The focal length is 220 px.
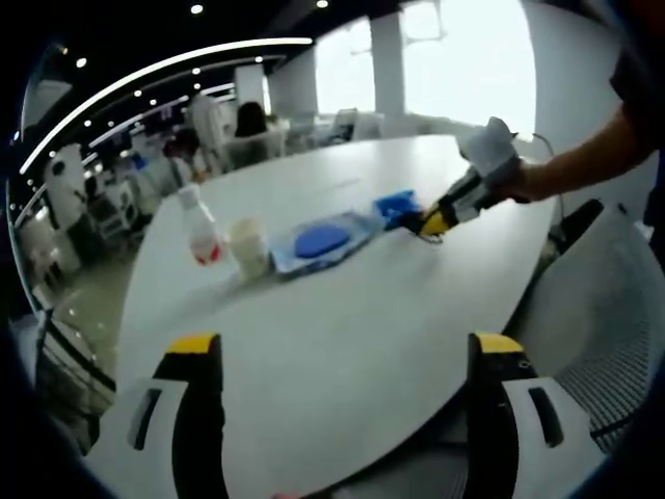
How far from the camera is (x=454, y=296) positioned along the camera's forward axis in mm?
283

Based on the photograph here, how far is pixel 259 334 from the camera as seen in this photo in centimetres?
25.6

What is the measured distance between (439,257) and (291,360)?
28.5 centimetres

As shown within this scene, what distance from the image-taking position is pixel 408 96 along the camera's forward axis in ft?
7.717

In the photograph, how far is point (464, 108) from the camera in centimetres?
186.5

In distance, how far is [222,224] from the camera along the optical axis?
516mm

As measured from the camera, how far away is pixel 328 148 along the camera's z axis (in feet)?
3.927

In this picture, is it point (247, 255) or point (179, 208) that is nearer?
point (247, 255)

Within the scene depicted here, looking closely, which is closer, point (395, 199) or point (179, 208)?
point (395, 199)

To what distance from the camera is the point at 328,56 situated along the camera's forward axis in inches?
122.02

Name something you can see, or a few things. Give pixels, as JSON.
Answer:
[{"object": "clear plastic bottle", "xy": [200, 229]}]

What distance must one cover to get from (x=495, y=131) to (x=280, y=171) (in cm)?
82.8

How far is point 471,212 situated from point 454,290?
0.116 m

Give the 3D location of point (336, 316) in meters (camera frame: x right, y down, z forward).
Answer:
(-0.008, 0.093, 0.277)

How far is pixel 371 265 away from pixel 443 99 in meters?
2.695

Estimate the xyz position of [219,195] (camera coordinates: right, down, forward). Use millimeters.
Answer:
(-444, -177, 703)

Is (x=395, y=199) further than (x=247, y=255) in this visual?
Yes

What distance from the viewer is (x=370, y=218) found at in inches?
16.82
